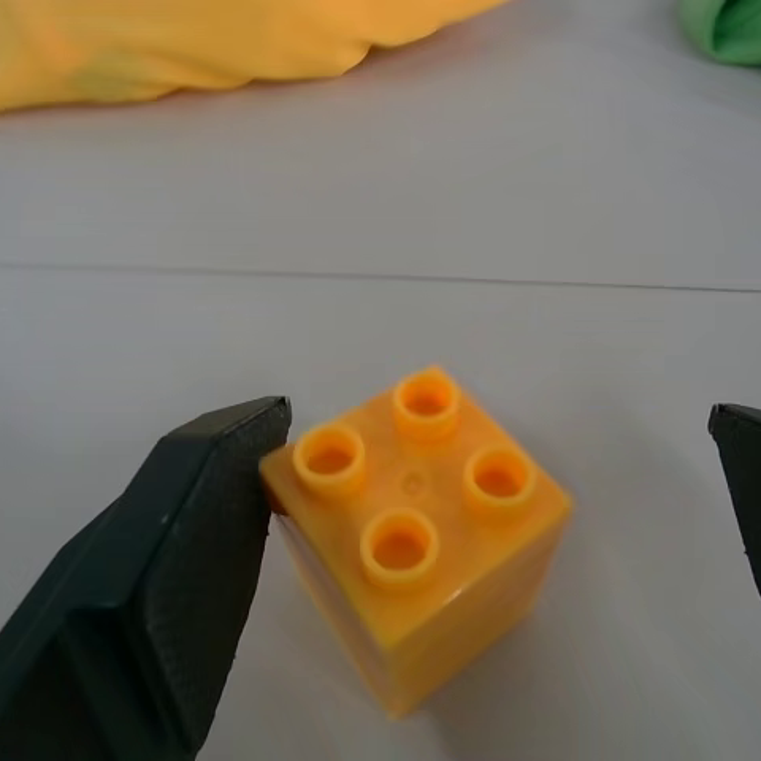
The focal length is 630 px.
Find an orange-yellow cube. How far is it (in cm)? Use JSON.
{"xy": [420, 522], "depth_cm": 8.2}
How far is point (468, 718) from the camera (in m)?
0.11
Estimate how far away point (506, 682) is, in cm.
11.0
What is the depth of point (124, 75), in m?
0.24
